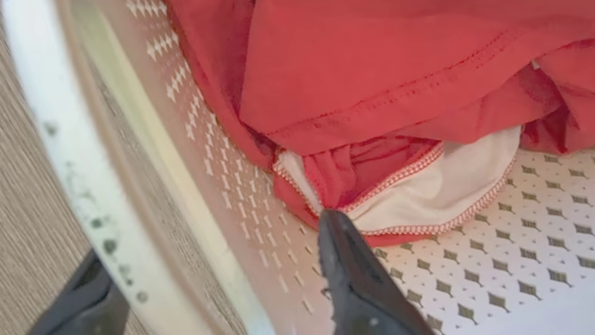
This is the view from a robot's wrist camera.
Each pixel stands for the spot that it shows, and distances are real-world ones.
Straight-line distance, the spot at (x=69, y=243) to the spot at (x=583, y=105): twenty-six centimetres.
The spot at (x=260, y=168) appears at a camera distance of twenty centimetres.
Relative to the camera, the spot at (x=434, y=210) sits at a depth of twenty-one centimetres.
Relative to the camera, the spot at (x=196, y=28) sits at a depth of eighteen centimetres.
